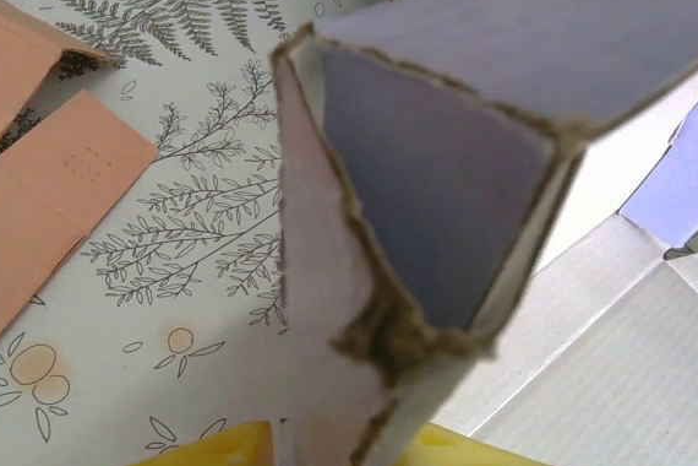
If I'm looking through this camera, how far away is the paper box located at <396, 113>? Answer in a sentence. From the viewpoint of this photo, the paper box located at <396, 113> is 5.8 centimeters away.
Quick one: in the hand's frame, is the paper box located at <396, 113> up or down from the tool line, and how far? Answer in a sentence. The TCP, moving up or down in the tool frame to center on the paper box located at <396, 113>, needs to go 6.3 centimeters up.
